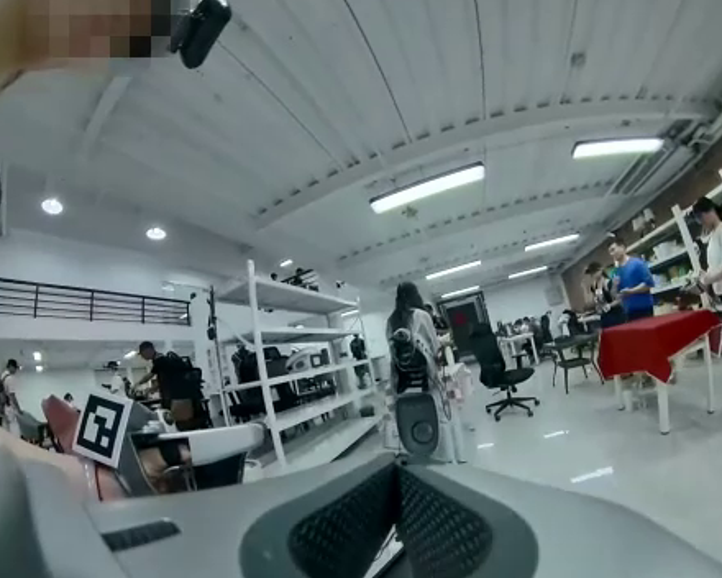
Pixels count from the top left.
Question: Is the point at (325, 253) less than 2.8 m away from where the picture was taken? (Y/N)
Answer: N

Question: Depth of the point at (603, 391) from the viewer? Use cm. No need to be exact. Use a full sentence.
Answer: The point at (603, 391) appears at a camera distance of 194 cm.

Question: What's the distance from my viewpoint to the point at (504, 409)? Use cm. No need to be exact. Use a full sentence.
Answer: The point at (504, 409) lies at roughly 257 cm from the camera.

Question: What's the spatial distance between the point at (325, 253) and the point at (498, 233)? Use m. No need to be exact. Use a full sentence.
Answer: The actual distance between the point at (325, 253) and the point at (498, 233) is close to 3.37 m.

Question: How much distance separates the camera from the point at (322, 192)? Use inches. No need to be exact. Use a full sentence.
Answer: The point at (322, 192) appears at a camera distance of 102 in.

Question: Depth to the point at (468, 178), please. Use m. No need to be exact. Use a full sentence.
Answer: In this image, the depth of the point at (468, 178) is roughly 2.27 m.

